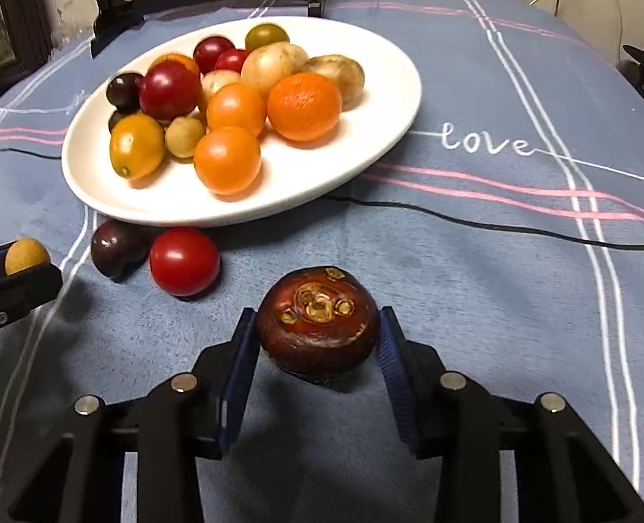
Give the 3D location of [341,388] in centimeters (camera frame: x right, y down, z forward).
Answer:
(0.8, 5.1, 13.1)

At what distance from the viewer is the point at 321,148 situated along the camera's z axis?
199 millimetres

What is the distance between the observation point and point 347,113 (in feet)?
0.717

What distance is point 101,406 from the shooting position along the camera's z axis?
6.6 centimetres

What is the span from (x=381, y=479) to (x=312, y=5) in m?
0.459

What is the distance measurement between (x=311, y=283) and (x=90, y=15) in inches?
63.21

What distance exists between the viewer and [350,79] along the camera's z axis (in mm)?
200

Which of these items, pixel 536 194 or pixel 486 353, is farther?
pixel 536 194

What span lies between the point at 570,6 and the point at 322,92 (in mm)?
1149

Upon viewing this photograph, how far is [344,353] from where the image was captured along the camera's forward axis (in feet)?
0.343

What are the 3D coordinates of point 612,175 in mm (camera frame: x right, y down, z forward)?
(208, -55, 175)

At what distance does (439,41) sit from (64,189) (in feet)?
1.226

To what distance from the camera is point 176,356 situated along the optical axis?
0.140 m

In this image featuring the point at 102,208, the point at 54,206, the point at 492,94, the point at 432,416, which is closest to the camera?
the point at 432,416

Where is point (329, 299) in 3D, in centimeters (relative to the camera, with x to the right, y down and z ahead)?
(0.2, 1.3, 11.3)

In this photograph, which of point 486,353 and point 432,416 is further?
point 486,353

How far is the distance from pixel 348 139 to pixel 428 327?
0.123 meters

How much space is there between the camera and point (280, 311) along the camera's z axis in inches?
4.35

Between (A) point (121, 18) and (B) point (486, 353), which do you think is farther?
(A) point (121, 18)

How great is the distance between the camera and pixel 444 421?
0.069m

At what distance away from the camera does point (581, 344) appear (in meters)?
0.130

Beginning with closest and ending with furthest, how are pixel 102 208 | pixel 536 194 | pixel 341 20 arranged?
pixel 102 208 → pixel 536 194 → pixel 341 20

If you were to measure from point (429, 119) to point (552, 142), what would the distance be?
0.313 ft
